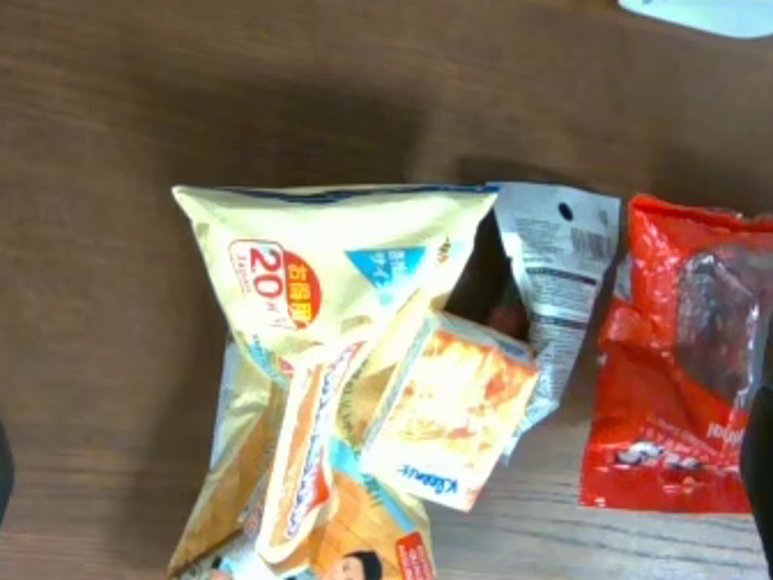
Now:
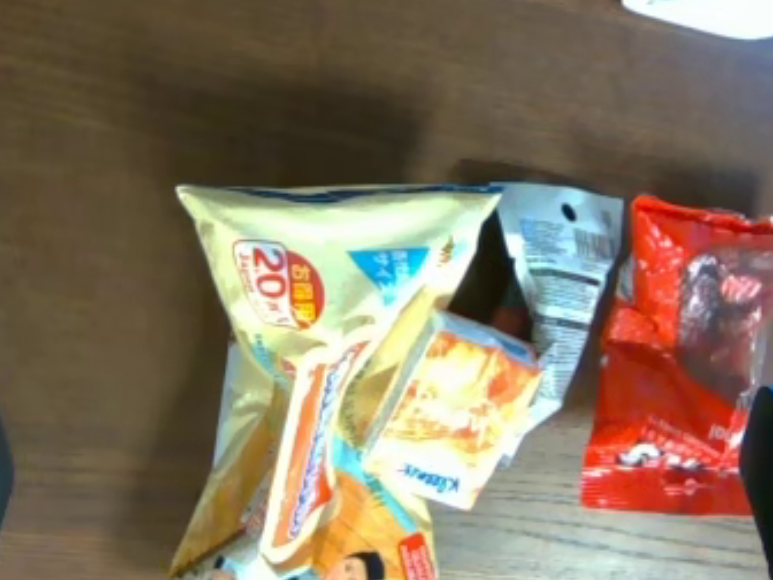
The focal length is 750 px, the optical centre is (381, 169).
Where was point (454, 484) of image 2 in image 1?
[452, 484]
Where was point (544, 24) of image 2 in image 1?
[540, 23]
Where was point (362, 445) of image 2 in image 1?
[360, 445]
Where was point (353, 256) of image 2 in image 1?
[350, 256]
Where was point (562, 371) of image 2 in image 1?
[560, 370]
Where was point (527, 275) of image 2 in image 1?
[524, 274]
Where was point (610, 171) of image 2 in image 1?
[608, 170]
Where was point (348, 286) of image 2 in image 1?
[345, 286]
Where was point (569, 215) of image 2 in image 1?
[566, 214]
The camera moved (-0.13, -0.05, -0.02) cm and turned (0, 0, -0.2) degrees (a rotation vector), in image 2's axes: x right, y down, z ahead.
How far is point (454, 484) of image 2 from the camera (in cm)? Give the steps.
Match in image 1: (452, 484)
Lens distortion: small
Without the rotation = (452, 484) rotated by (0, 0, 0.2) degrees = (451, 484)
Shift in x = 451 - 454 = -3 px, too small to triangulate
Depth by eye ≈ 32.1 cm
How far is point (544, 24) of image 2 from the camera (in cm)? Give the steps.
Match in image 1: (540, 23)
Lens distortion: small
Without the rotation = (540, 23) rotated by (0, 0, 0.2) degrees = (541, 24)
Shift in x = 541 - 544 = -3 px, too small to triangulate
Depth by eye ≈ 37.7 cm
